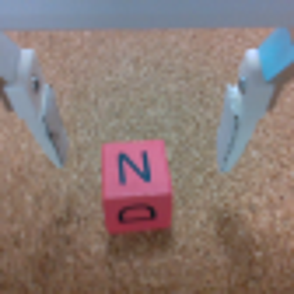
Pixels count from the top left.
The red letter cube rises 3.5cm from the table.
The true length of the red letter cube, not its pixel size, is 4.6cm.
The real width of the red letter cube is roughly 3.3cm.
